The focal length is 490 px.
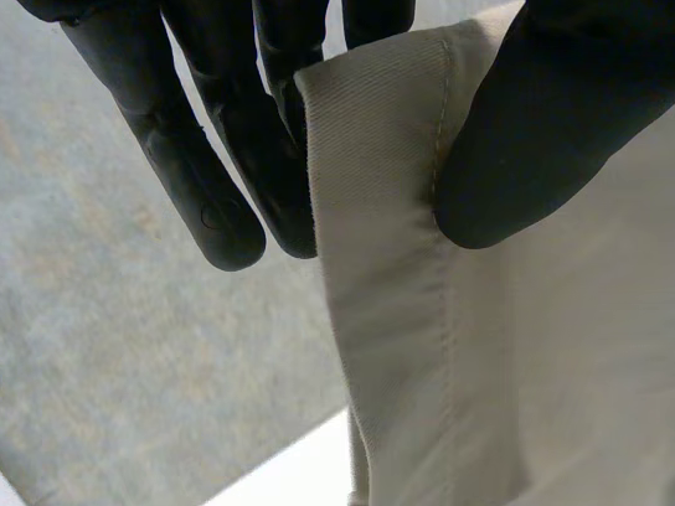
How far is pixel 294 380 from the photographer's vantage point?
0.76 metres

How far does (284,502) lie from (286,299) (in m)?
0.28

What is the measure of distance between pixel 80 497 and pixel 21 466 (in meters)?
0.09

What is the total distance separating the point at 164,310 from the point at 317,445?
0.977 ft

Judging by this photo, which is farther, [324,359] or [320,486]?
[324,359]

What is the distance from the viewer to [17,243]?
660 millimetres

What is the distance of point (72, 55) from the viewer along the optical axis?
0.67 metres

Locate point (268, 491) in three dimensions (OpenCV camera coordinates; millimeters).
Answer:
(-94, 328, 665)

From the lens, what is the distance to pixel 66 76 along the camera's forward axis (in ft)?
2.20

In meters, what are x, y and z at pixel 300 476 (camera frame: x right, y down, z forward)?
(-0.050, 0.307, 0.661)

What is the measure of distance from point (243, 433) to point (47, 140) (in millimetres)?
496

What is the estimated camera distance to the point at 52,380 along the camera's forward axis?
674mm

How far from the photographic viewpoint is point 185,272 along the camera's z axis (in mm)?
716

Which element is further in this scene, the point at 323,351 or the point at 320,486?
the point at 323,351

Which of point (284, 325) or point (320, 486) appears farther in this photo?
point (284, 325)

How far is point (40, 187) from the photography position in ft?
2.18

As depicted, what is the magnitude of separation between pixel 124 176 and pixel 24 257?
167mm

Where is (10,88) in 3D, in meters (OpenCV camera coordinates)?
(-0.425, -0.214, 0.654)

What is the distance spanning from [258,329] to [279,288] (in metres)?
0.07

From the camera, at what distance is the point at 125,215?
693 millimetres

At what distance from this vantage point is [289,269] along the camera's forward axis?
756mm
